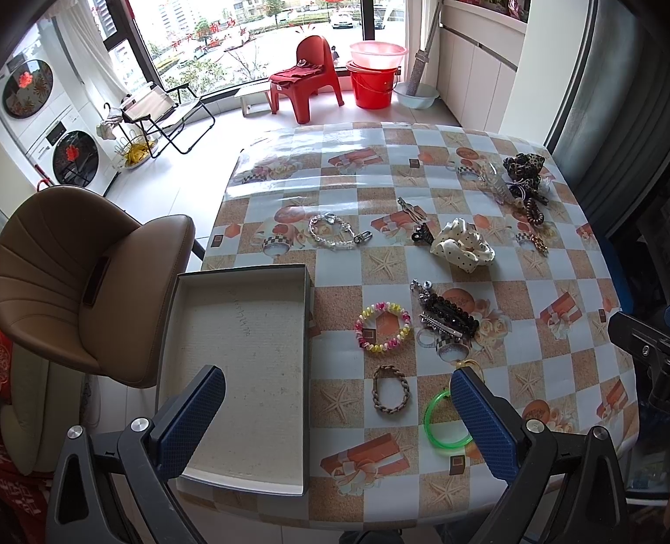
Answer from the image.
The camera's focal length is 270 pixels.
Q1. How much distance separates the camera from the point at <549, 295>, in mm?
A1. Maybe 333 mm.

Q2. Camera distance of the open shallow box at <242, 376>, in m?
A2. Approximately 0.318 m.

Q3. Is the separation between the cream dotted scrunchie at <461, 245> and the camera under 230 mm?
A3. Nope.

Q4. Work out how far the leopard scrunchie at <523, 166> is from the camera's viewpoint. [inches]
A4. I'd estimate 16.4 in.

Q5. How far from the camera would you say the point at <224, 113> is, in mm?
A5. The camera is 1850 mm from the point at <224, 113>.

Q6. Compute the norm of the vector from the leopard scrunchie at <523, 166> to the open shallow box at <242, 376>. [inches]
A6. Roughly 24.5 in in a straight line.

